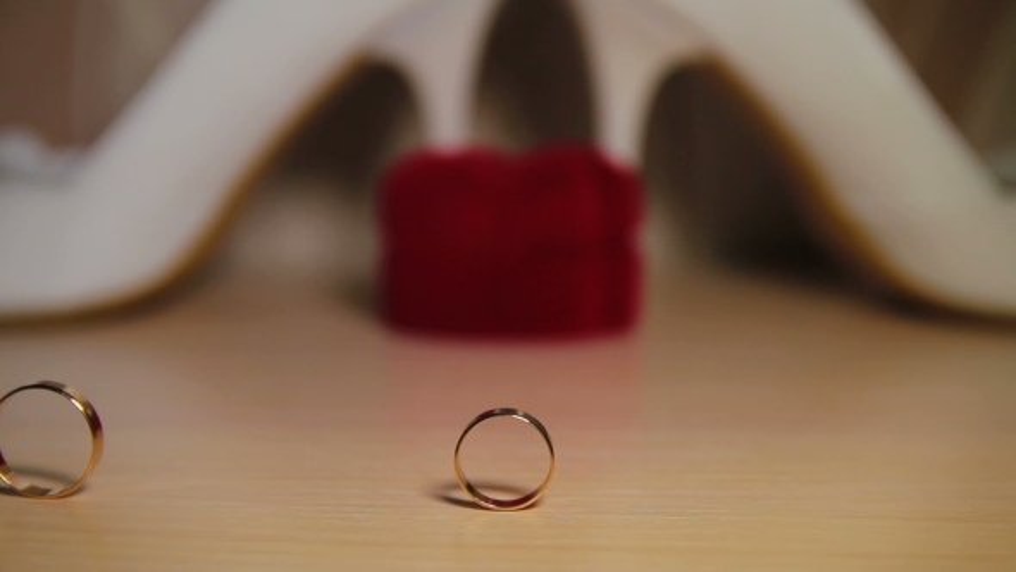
Tell me the width of the gold ring at (512, 500) in the real world. Give it in cm. Return JSON. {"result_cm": 1.7}
How long is the red velvet box please in cm? Return JSON. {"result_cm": 6.8}
Please give distance of the red velvet box at (510, 242) from the gold ring at (512, 500). Give it in cm. Return JSON. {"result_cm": 11.3}
